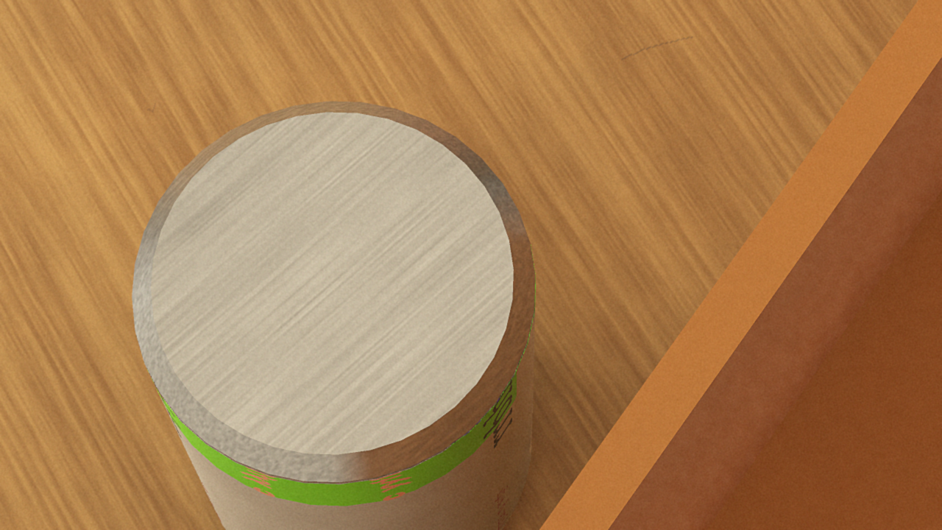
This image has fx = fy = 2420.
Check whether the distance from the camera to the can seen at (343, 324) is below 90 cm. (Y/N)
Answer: Y
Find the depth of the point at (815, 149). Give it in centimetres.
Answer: 38.1 cm
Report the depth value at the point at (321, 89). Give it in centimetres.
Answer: 57.2 cm
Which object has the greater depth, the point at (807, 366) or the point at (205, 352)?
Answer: The point at (807, 366)
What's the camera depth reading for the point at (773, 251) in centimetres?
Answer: 37.6 cm
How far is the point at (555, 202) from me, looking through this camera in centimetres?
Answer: 56.1 cm
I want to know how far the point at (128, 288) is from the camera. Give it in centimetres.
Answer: 55.6 cm
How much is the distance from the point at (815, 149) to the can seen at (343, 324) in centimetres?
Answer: 9.9 cm
